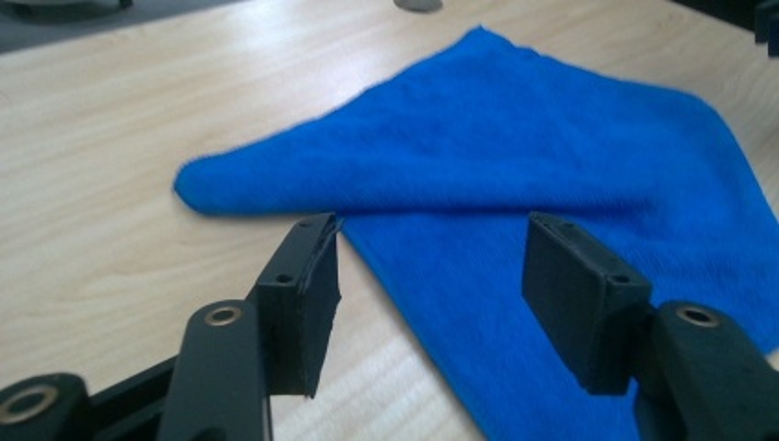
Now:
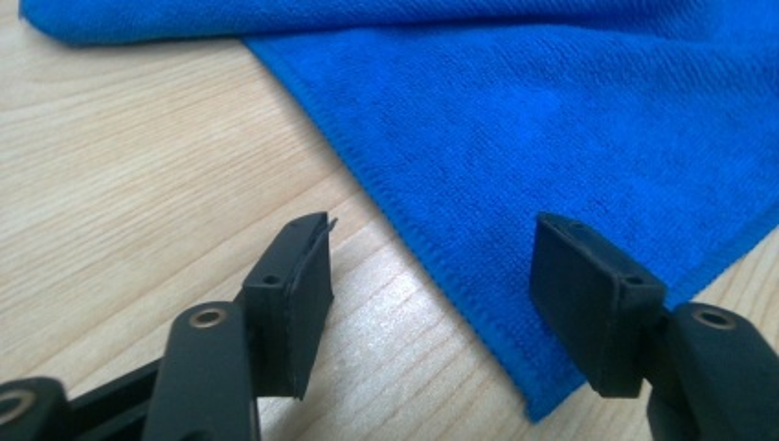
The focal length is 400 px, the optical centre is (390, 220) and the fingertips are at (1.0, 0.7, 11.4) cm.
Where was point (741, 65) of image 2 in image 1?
[690, 262]
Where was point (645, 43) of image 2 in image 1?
[623, 240]
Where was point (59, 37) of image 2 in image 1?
[195, 207]
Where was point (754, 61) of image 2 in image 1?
[698, 259]
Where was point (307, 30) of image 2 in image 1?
[378, 211]
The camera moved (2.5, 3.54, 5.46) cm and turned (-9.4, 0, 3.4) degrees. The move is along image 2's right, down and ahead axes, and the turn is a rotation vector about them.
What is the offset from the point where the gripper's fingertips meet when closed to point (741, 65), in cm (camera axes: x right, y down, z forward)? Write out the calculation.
Match in image 1: (690, 262)
Lens distortion: small
Corrected for the turn = (690, 262) rotated by (9.4, 0, -3.4) degrees = (690, 178)
Shift in y = 178 − 65 = 113 px
Pixels from centre = 178 − 220 = -42 px
Depth = (focal length × move down − pixels from centre × move ahead) / shift = (400 × 3.54 − (-42) × 5.46) / 113 = (1416 − (-229.32)) / 113 = 1645.32 / 113 = 14.6 cm
Right of the camera = (x − centre x) × depth / focal length = (741 − 390) × 14.6 / 400 = 12.8 cm
Down from the camera = (y − centre y) × depth / focal length = (65 − 220) × 14.6 / 400 = -5.7 cm
Offset = (right, down, depth) − fingertips = (12.8, -5.7, 14.6) − (1.0, 0.7, 11.4) = (11.8, -6.4, 3.2) cm
Is that point where the fingertips would close? no
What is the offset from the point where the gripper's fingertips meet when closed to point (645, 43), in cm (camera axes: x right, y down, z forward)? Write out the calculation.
Match in image 1: (623, 240)
Lens distortion: small
Corrected for the turn = (623, 240) rotated by (9.4, 0, -3.4) degrees = (624, 160)
Shift in y = 160 − 43 = 117 px
Pixels from centre = 160 − 220 = -60 px
Depth = (focal length × move down − pixels from centre × move ahead) / shift = (400 × 3.54 − (-60) × 5.46) / 117 = (1416 − (-327.6)) / 117 = 1743.6 / 117 = 14.9 cm
Right of the camera ≈ 9.6 cm
Down from the camera ≈ -6.7 cm
Offset = (right, down, depth) − fingertips = (9.6, -6.7, 14.9) − (1.0, 0.7, 11.4) = (8.6, -7.4, 3.5) cm
Is that point where the fingertips would close? no
